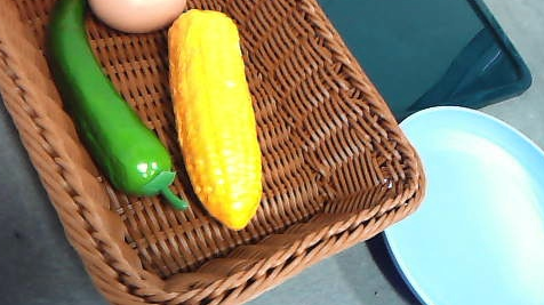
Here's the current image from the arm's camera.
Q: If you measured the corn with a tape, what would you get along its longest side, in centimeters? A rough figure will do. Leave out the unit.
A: 13
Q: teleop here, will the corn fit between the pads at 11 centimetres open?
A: Yes
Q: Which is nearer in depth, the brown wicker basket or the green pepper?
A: green pepper
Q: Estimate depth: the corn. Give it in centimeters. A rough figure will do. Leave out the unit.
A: 29
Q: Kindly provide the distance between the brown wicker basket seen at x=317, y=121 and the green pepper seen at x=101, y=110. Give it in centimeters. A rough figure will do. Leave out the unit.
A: 13
